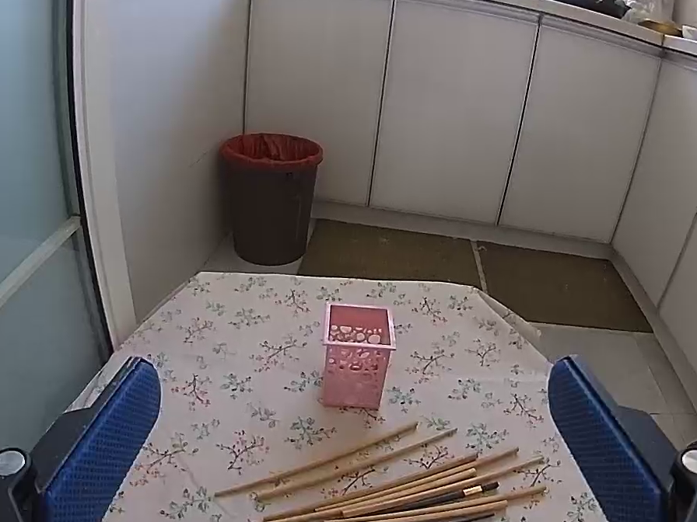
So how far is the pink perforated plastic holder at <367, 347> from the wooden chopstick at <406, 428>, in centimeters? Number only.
11.2
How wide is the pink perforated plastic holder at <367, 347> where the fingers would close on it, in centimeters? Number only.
6.8
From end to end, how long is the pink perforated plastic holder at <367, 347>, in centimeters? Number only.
11.9
